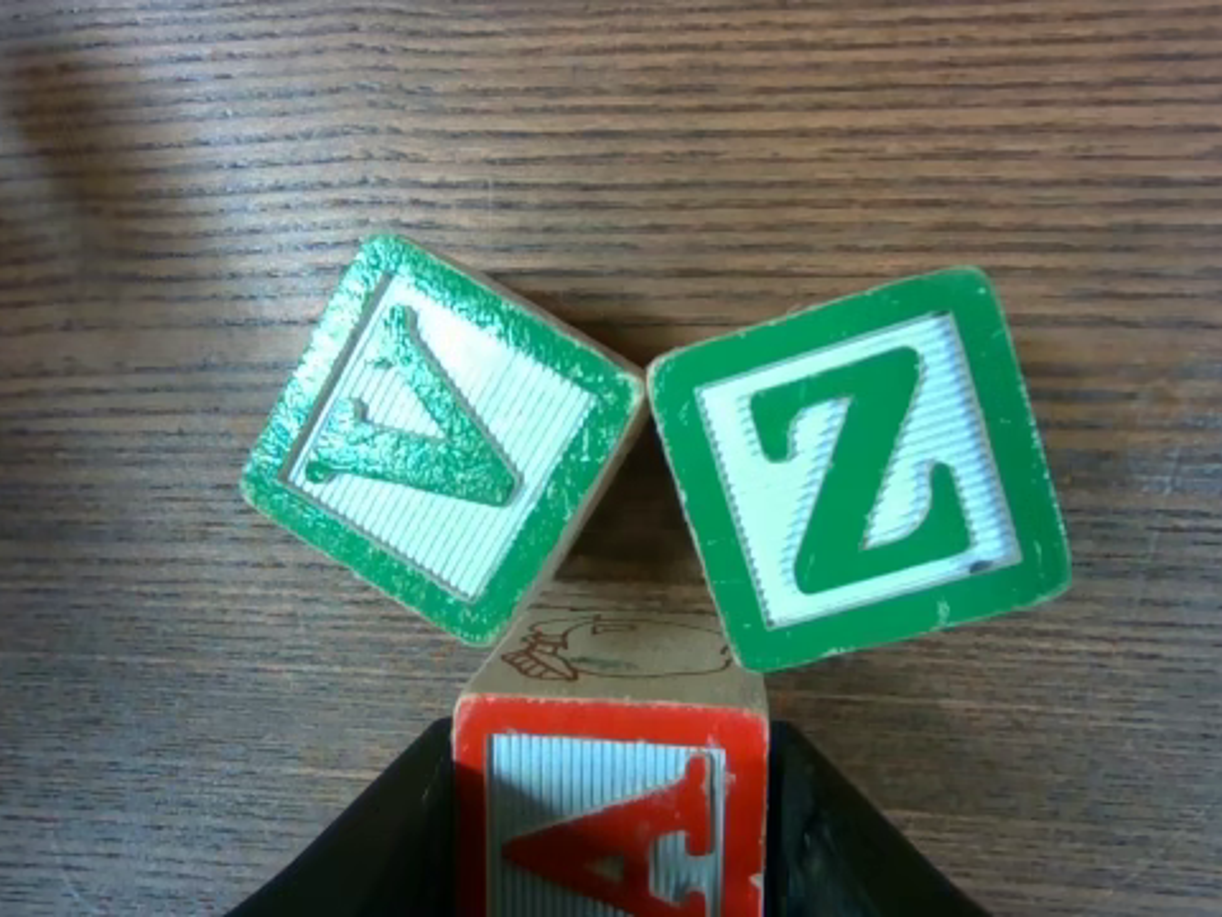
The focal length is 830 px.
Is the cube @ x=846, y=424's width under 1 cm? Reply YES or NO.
NO
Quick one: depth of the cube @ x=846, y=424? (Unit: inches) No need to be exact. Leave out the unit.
3
